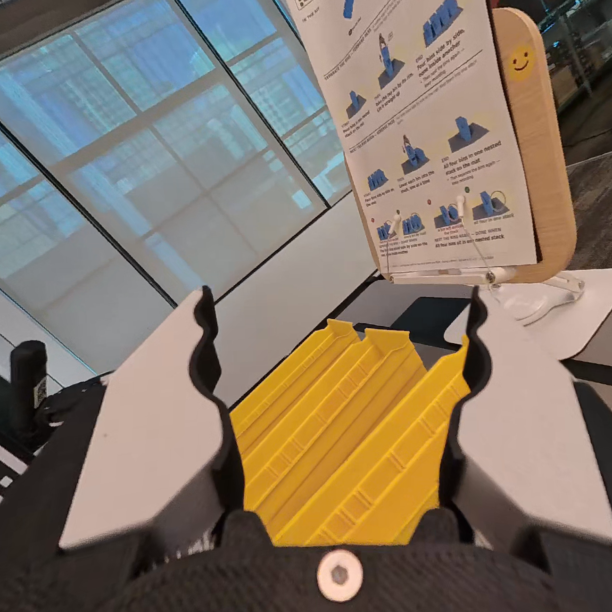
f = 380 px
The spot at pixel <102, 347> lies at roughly 292 cm from the camera.
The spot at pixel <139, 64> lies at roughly 297 cm from the camera.
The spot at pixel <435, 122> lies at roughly 38 cm from the camera.
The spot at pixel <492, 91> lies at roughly 31 cm from the camera.
